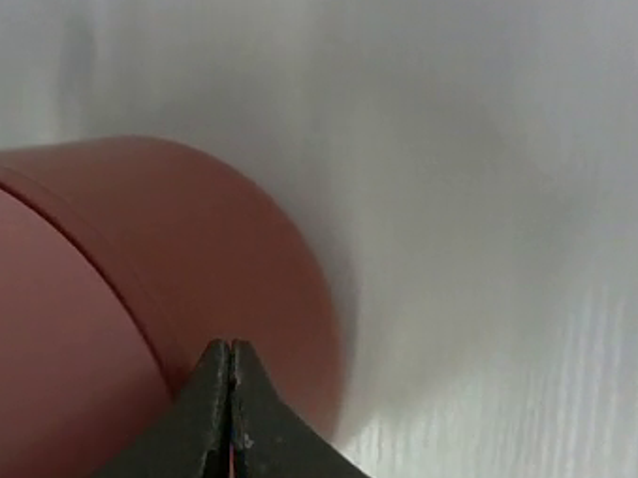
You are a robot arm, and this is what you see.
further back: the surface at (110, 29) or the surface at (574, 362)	surface at (110, 29)
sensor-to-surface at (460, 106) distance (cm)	21.0
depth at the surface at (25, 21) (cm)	26.6
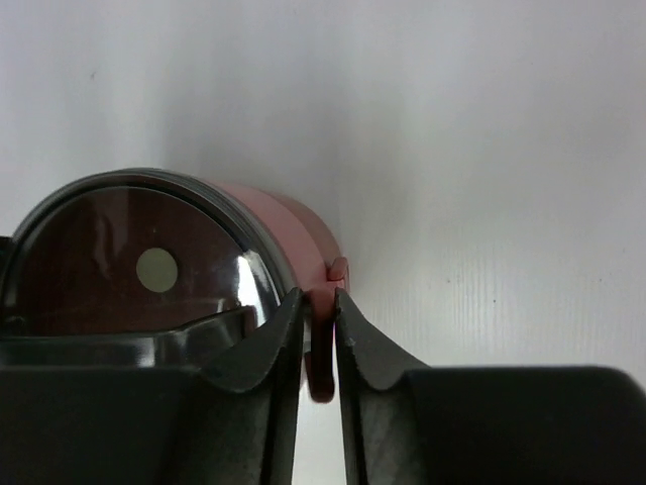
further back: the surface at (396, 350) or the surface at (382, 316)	surface at (382, 316)
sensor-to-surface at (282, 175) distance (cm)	32.9
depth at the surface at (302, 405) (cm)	34.2
